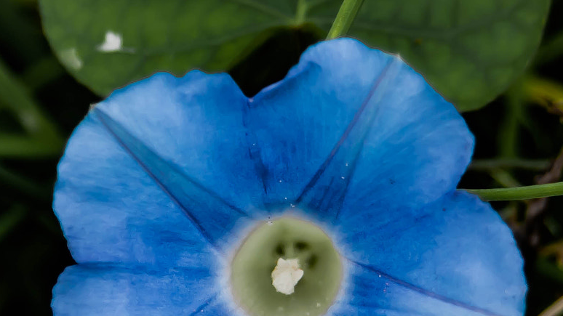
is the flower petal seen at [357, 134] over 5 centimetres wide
No.
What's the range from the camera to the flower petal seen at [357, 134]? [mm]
113
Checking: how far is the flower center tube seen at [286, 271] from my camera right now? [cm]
12.6
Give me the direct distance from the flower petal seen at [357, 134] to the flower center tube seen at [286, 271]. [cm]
2.0
